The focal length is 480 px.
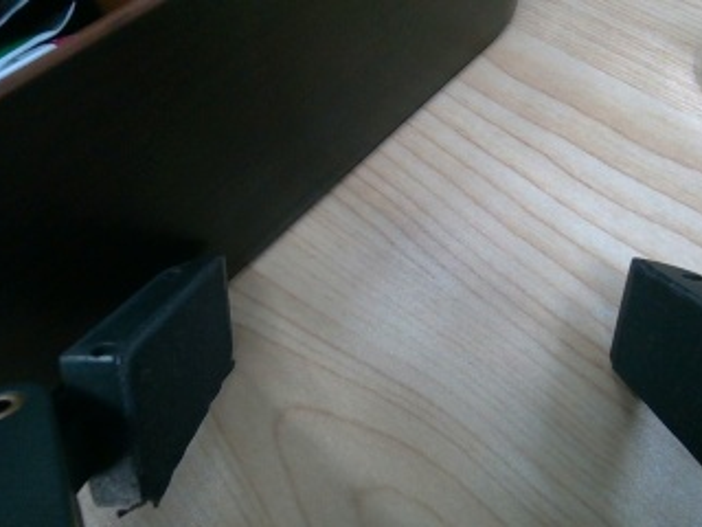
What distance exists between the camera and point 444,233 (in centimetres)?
11.4

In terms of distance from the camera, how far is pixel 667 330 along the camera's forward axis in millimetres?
74

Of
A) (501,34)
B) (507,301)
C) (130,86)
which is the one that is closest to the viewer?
(130,86)

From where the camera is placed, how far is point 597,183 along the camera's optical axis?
119 mm

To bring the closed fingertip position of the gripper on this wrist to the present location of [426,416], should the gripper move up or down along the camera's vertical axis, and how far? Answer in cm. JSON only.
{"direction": "down", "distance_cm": 2.4}

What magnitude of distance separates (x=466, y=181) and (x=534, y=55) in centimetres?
5.3

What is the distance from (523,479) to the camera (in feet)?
0.291

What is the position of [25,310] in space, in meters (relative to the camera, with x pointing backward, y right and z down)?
(-0.070, -0.046, 0.007)

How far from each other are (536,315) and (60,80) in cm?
9.4

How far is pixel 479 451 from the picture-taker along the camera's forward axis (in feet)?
0.300

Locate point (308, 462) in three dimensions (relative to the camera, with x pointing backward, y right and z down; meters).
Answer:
(-0.093, -0.008, 0.038)

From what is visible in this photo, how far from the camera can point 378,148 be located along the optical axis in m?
0.127

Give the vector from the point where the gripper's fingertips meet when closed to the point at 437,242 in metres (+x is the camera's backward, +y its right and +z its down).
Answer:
(-0.002, 0.006, -0.011)

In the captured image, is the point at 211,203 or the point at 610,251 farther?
the point at 610,251

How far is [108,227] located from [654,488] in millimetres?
106

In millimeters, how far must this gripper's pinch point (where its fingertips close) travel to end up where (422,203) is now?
23

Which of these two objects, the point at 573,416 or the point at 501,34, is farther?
the point at 501,34

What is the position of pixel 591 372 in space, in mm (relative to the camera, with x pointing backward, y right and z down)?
(-97, 50, 23)

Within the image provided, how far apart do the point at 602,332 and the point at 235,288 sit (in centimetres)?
8.2

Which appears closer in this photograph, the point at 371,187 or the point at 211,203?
the point at 211,203

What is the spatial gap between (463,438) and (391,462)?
15 millimetres

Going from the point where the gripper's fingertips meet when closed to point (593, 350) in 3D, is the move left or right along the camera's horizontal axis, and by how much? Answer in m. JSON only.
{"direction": "right", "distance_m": 0.037}

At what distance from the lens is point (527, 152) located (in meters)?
0.124

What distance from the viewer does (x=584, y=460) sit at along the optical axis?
0.089 metres

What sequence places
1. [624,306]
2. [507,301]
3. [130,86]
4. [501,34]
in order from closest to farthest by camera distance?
[130,86], [624,306], [507,301], [501,34]

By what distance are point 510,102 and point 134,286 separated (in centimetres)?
10.8

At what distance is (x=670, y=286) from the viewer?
0.073 meters
